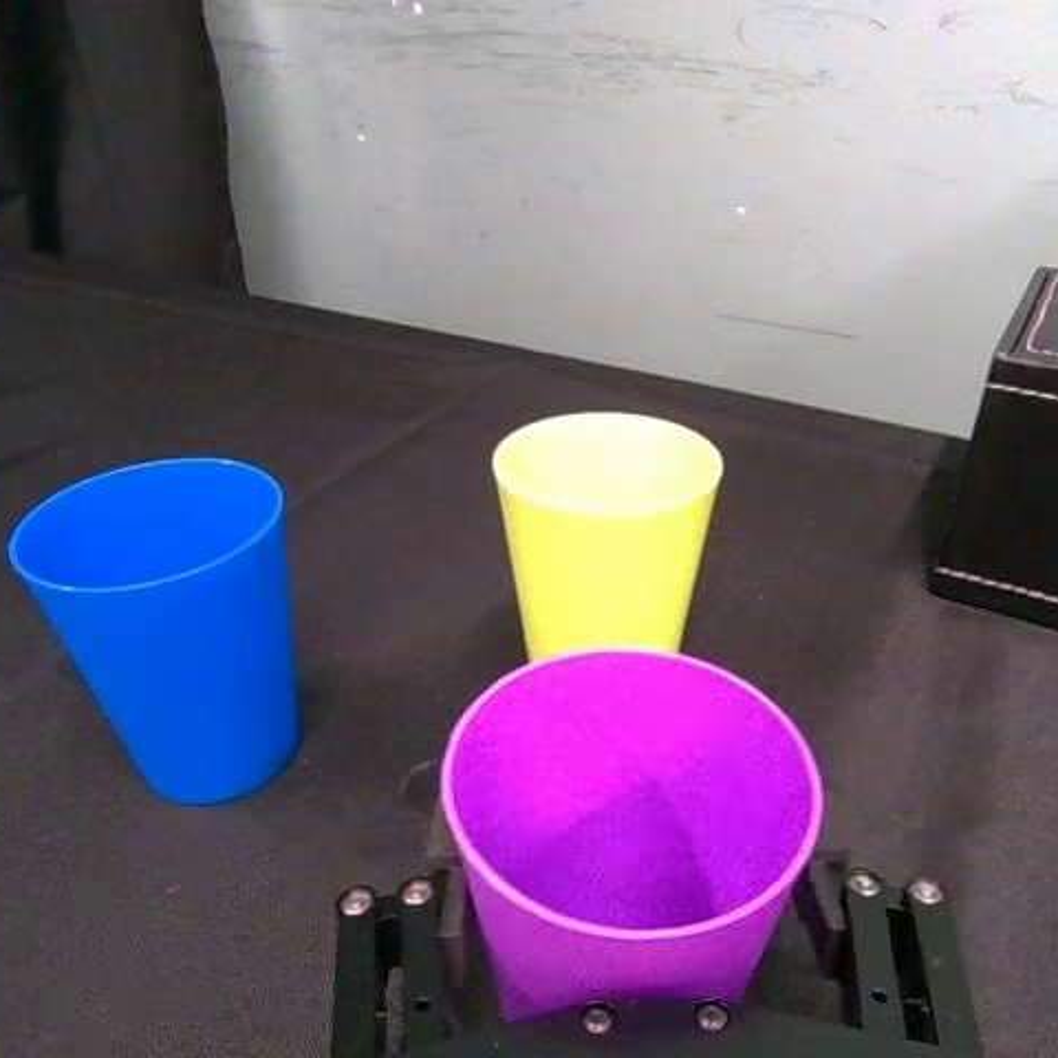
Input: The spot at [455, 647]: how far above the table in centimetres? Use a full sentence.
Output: Relative to the table, the height of the spot at [455, 647] is 0.0 centimeters.
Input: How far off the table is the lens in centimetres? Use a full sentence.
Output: The lens's height over the table is 19.5 centimeters.
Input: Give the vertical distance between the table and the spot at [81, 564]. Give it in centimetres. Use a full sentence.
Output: Relative to the table, the height of the spot at [81, 564] is 6.4 centimeters.
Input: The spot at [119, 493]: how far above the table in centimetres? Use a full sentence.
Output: The spot at [119, 493] is 7.7 centimeters above the table.
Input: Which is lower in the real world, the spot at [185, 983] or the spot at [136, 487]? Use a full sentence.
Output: Of the spot at [185, 983] and the spot at [136, 487], the spot at [185, 983] is lower.
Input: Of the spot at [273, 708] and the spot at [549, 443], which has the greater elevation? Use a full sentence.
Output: Of the spot at [273, 708] and the spot at [549, 443], the spot at [549, 443] is higher.
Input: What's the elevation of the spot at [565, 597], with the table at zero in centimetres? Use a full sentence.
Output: Relative to the table, the height of the spot at [565, 597] is 5.5 centimeters.
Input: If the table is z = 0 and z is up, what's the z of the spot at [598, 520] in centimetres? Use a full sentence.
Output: Relative to the table, the height of the spot at [598, 520] is 8.2 centimeters.
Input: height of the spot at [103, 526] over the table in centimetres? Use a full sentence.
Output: Relative to the table, the height of the spot at [103, 526] is 7.0 centimeters.
